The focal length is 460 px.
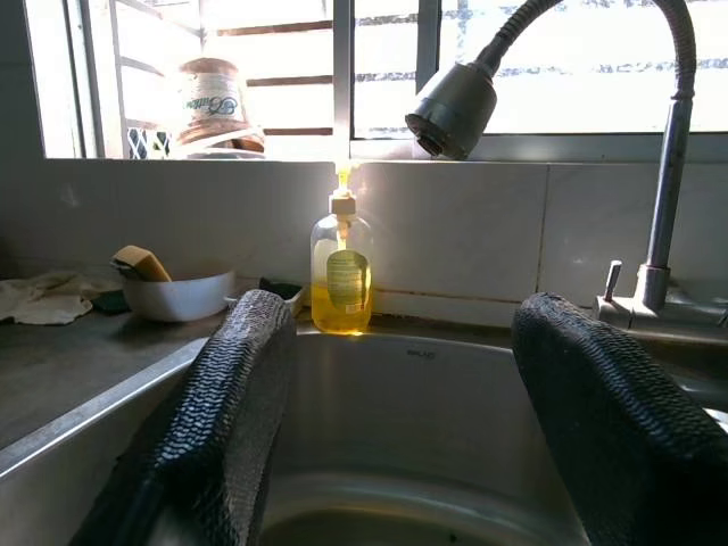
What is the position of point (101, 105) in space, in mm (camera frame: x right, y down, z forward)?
(-428, -261, 747)

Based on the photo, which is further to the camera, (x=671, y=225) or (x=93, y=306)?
(x=93, y=306)

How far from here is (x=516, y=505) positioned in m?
0.474

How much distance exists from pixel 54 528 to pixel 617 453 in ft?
1.182

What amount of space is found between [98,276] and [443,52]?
0.572 metres

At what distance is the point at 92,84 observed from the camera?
73.3 cm

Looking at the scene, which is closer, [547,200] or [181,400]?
[181,400]

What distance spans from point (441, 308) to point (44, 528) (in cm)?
40.2

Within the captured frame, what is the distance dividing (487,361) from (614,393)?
42.5cm

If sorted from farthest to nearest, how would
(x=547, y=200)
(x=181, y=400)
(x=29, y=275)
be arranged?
(x=29, y=275) → (x=547, y=200) → (x=181, y=400)

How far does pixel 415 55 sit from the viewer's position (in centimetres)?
56.5

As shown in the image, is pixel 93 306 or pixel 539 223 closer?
pixel 539 223

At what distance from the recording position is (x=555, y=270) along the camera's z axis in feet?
1.642

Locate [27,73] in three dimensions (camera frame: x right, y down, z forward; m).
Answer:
(-0.482, -0.275, 0.658)

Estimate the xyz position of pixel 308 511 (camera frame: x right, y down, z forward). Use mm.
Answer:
(-61, 264, 494)

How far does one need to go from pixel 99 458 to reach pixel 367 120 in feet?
1.558

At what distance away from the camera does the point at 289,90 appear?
90.0 cm

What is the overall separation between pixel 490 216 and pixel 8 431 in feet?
1.507

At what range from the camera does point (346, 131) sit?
2.029ft

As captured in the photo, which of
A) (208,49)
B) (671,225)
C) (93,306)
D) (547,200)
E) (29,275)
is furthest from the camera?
(208,49)

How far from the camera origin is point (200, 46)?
0.929m

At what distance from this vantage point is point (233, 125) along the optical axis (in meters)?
0.823

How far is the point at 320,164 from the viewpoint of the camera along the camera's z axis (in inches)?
21.66
